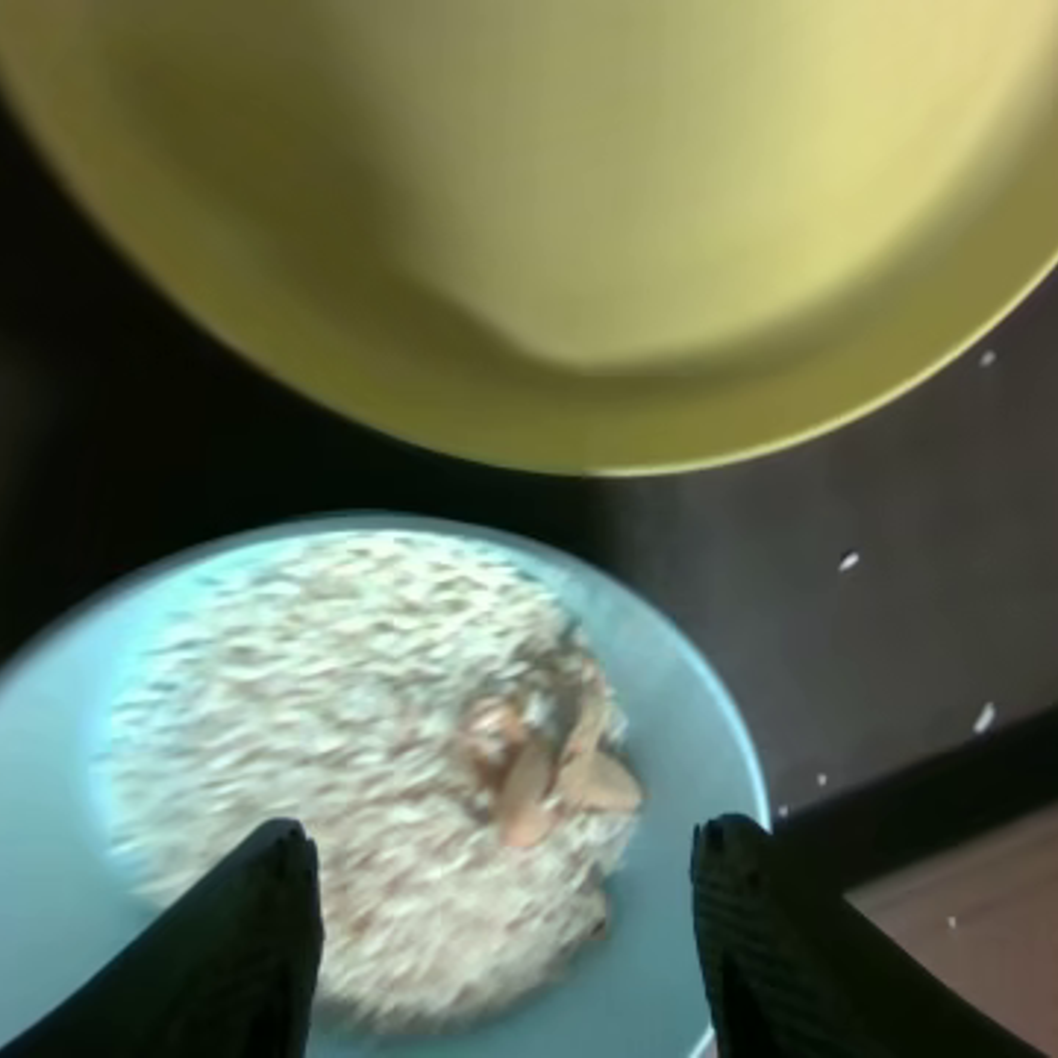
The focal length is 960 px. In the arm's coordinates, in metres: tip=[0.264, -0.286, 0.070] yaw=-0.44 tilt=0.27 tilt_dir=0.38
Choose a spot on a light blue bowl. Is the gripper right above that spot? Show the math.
Light blue bowl: pixel (22, 912)
Where the gripper would land: (423, 652)
Offset right in the image ~ -0.058 m
Offset up in the image ~ -0.029 m
Image right, in the arm's axes = (cos(yaw), sin(yaw)) = (cos(-0.44), sin(-0.44)) = (0.905, -0.426)
Image up, in the arm's axes = (-sin(yaw), cos(yaw)) = (0.426, 0.905)
Move = offset right * image right + offset up * image up = -0.058 * (0.905, -0.426) + (-0.029) * (0.426, 0.905) = (-0.065, -0.002) m
Target = tip + move = (0.264, -0.286) + (-0.065, -0.002) = (0.199, -0.288) m
Length of the move = sqrt((-0.065)**2 + (-0.002)**2) = 0.065 m
Lined up (within 0.02 m)? 0.065 >= 0.02, so no
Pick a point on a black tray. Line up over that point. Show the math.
Black tray: pixel (1006, 553)
Where the gripper would land: (423, 652)
Offset right in the image ~ 0.116 m
Offset up in the image ~ 0.006 m
Image right, in the arm's axes = (cos(yaw), sin(yaw)) = (cos(-0.44), sin(-0.44)) = (0.905, -0.426)
Image up, in the arm's axes = (-sin(yaw), cos(yaw)) = (0.426, 0.905)
Move = offset right * image right + offset up * image up = 0.116 * (0.905, -0.426) + 0.006 * (0.426, 0.905) = (0.108, -0.044) m
Target = tip + move = (0.264, -0.286) + (0.108, -0.044) = (0.372, -0.330) m
Length of the move = sqrt(0.108**2 + (-0.044)**2) = 0.117 m
Lined up before moving (within 0.02 m)? 0.117 >= 0.02, so no
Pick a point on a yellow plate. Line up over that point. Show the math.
Yellow plate: pixel (595, 233)
Where the gripper would land: (423, 652)
Offset right in the image ~ 0.031 m
Offset up in the image ~ 0.064 m
Image right, in the arm's axes = (cos(yaw), sin(yaw)) = (cos(-0.44), sin(-0.44)) = (0.905, -0.426)
Image up, in the arm's axes = (-sin(yaw), cos(yaw)) = (0.426, 0.905)
Move = offset right * image right + offset up * image up = 0.031 * (0.905, -0.426) + 0.064 * (0.426, 0.905) = (0.055, 0.045) m
Target = tip + move = (0.264, -0.286) + (0.055, 0.045) = (0.319, -0.241) m
Length of the move = sqrt(0.055**2 + 0.045**2) = 0.071 m
Lined up before moving (within 0.02 m)? 0.071 >= 0.02, so no
